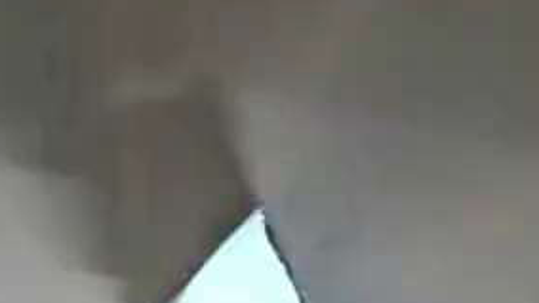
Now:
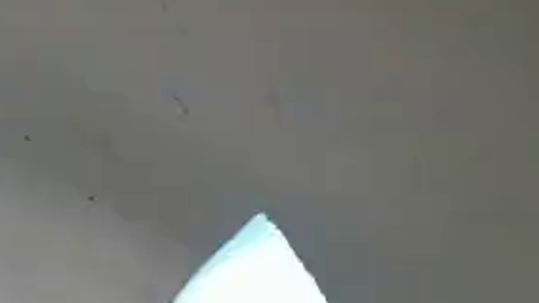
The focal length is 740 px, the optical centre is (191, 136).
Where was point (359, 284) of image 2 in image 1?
out of view
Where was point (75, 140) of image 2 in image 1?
out of view
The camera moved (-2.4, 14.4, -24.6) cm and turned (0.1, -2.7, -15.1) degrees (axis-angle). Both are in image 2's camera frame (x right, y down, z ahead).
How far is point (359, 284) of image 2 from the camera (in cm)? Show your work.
Match in image 1: out of view, so can't triangulate
Estimated depth ≈ 49.2 cm
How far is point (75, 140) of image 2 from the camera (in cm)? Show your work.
Match in image 1: out of view, so can't triangulate
Estimated depth ≈ 46.3 cm
